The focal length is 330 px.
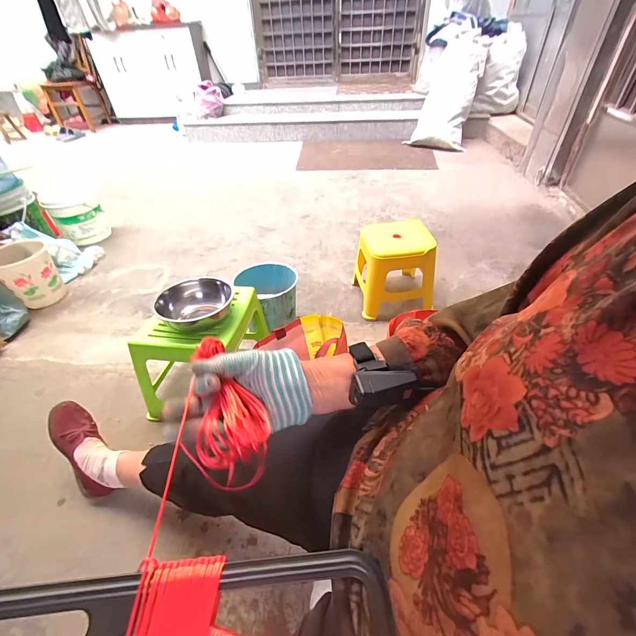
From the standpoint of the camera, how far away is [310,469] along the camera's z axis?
0.382m

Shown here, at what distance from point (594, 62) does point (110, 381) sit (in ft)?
8.293

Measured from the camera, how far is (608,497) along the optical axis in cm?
13.0

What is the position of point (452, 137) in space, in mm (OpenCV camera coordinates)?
(938, -1261, 2304)

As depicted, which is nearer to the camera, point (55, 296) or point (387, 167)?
point (55, 296)

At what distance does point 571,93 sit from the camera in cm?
172.0

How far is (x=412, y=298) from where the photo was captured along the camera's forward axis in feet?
4.083

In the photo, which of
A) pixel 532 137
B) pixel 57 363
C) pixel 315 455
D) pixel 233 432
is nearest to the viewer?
pixel 233 432

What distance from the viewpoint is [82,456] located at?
0.743 metres

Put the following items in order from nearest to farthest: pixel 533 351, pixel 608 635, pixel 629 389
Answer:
pixel 608 635 < pixel 629 389 < pixel 533 351

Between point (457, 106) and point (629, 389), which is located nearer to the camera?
point (629, 389)

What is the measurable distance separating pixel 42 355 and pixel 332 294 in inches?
42.87

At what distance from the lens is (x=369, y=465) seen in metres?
0.304

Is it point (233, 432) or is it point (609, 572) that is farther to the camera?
point (233, 432)

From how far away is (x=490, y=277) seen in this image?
1.479 meters

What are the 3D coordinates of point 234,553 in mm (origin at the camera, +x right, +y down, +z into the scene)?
(-181, 509, 711)

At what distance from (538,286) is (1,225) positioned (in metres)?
2.102

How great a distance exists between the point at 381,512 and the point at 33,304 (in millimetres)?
1713

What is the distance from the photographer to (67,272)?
61.86 inches

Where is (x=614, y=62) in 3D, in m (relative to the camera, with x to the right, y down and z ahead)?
(1.373, -1.185, 1.523)

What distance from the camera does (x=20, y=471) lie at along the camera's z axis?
34.68 inches

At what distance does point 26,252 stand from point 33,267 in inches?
6.61

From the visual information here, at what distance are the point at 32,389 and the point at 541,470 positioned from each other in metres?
1.386
